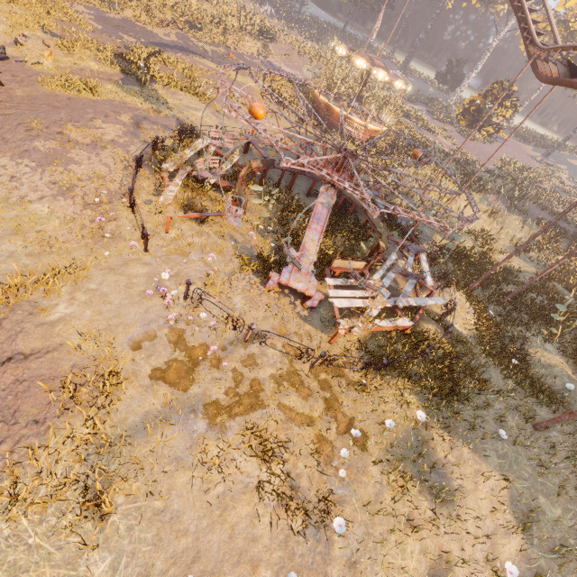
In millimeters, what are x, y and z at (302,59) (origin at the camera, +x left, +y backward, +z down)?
(-1933, -39906, -31738)

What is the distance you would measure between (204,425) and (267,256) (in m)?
6.02

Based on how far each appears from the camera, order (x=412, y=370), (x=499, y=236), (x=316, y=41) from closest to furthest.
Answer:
1. (x=412, y=370)
2. (x=499, y=236)
3. (x=316, y=41)

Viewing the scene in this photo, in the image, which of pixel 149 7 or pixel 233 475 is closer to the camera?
pixel 233 475

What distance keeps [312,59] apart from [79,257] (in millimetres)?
45256

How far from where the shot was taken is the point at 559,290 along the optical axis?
56.6ft

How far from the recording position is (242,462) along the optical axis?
585 centimetres

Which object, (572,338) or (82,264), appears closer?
(82,264)

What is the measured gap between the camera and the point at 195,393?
6.34 metres

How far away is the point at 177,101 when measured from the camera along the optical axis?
16.3m

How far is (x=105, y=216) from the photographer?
8617 mm

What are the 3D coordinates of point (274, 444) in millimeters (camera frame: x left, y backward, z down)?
(297, -6125, 3321)

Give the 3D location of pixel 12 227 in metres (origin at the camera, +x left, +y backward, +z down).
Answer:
(7.09, -7.40, -1.56)

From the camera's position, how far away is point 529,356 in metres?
12.8

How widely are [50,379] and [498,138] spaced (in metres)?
60.9

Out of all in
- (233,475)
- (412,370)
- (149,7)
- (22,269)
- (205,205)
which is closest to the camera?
(233,475)

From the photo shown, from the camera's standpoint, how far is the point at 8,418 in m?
5.15

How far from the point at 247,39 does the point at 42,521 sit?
154 ft

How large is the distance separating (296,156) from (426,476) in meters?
17.3

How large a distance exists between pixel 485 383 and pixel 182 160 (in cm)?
1305

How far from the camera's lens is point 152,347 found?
21.7ft

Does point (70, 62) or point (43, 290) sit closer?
point (43, 290)

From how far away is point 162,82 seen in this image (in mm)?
17047
